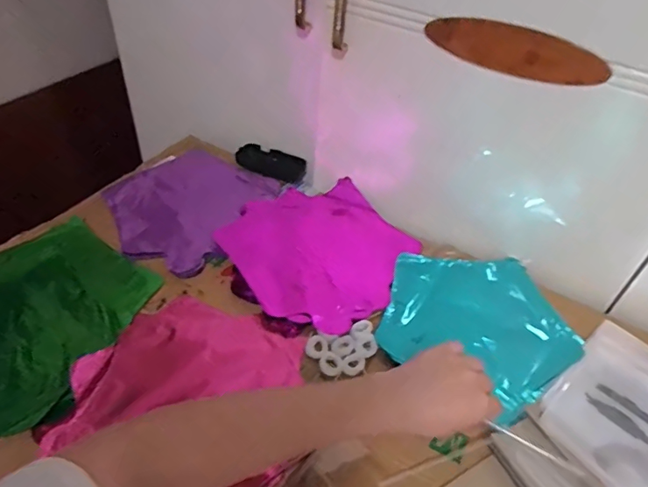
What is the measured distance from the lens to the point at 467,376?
1.381 ft

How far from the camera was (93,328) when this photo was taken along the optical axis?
1.828 ft

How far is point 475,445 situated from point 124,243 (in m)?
0.479

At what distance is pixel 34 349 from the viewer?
1.748ft

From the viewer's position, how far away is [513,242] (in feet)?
2.426

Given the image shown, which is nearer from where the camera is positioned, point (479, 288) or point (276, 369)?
point (276, 369)

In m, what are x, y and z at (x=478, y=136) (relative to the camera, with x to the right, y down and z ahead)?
(0.209, -0.145, 0.686)

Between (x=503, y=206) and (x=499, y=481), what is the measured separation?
392 mm

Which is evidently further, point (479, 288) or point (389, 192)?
point (389, 192)

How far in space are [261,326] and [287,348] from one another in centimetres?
4.2

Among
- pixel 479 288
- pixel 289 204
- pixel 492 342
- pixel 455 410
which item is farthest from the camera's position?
pixel 289 204

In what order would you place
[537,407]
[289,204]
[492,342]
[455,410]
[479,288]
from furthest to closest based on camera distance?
1. [289,204]
2. [479,288]
3. [492,342]
4. [537,407]
5. [455,410]

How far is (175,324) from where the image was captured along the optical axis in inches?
22.53

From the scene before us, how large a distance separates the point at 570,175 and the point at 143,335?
56.4cm

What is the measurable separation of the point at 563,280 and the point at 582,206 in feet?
0.364

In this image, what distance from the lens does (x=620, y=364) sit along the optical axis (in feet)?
1.920

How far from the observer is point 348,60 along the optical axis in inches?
25.28

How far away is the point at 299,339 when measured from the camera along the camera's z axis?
573mm

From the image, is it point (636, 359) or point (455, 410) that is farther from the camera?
point (636, 359)

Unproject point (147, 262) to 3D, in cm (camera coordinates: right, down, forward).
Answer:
(-22.3, 2.4, 63.4)

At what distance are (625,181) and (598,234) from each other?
0.077 meters

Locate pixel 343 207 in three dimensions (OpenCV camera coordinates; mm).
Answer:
(30, -55, 768)

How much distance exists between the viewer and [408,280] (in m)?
0.648
